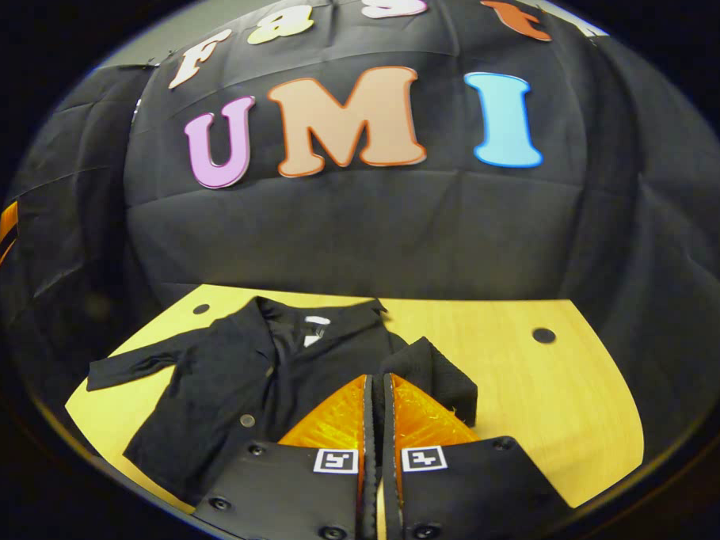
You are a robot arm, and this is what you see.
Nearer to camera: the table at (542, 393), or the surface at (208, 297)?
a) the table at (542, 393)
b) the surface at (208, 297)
a)
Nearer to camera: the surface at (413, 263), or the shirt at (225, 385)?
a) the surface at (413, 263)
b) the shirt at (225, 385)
b)
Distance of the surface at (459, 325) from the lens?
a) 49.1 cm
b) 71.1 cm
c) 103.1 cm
a)
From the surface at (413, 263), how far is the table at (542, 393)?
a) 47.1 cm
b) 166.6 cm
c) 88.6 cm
a)
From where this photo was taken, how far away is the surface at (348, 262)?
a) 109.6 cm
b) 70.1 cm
b)
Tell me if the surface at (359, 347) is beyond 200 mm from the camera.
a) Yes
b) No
a)
